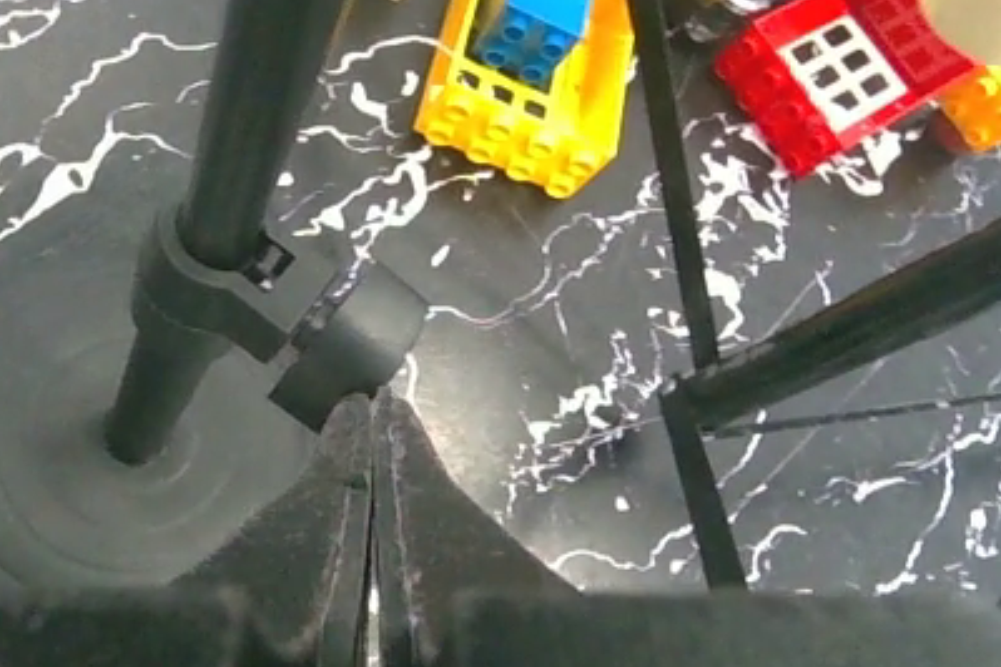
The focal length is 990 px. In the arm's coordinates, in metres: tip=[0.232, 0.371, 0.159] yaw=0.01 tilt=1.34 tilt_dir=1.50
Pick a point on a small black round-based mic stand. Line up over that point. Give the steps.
Small black round-based mic stand: pixel (174, 322)
Where the gripper would land: (200, 585)
Offset right in the picture ≈ -0.031 m
Offset up in the picture ≈ 0.016 m
Picture right, in the arm's axes = (cos(yaw), sin(yaw)) = (cos(0.01), sin(0.01)) = (1.000, 0.010)
Picture up, in the arm's axes = (-sin(yaw), cos(yaw)) = (-0.010, 1.000)
Move = offset right × picture right + offset up × picture up = -0.031 × (1.000, 0.010) + 0.016 × (-0.010, 1.000) = (-0.031, 0.016) m
Goal = tip + move = (0.232, 0.371) + (-0.031, 0.016) = (0.201, 0.387) m
Length of the move = √((-0.031)² + 0.016²) = 0.035 m
Lined up already (within 0.02 m)? 0.035 ≥ 0.02, so no
